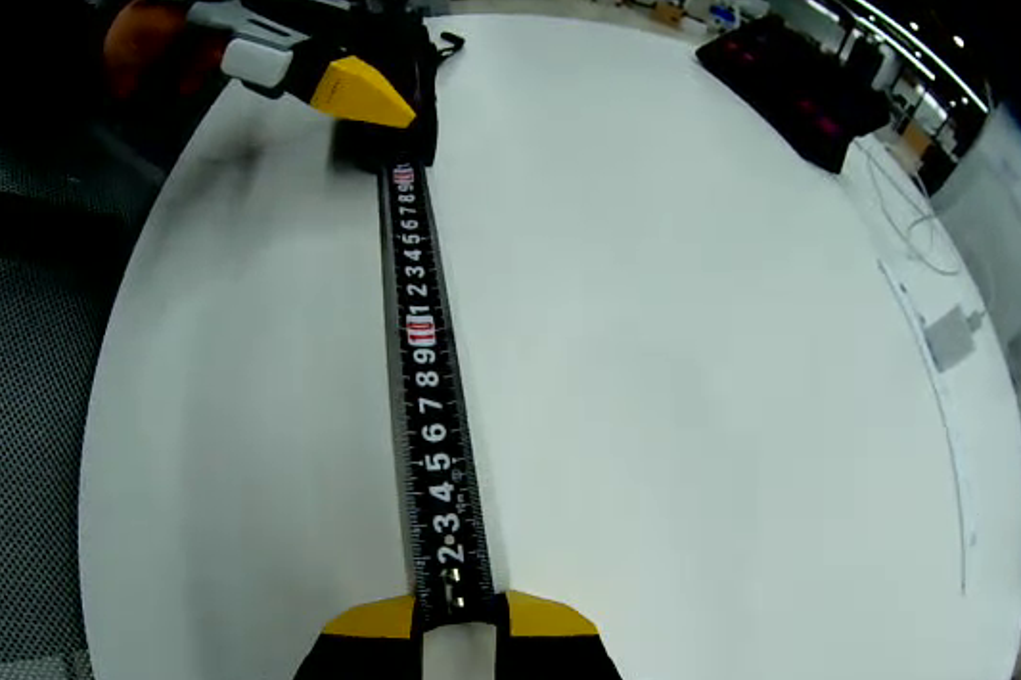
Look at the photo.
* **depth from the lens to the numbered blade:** 13.3 cm
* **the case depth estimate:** 19.3 cm
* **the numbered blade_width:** 2.1 cm
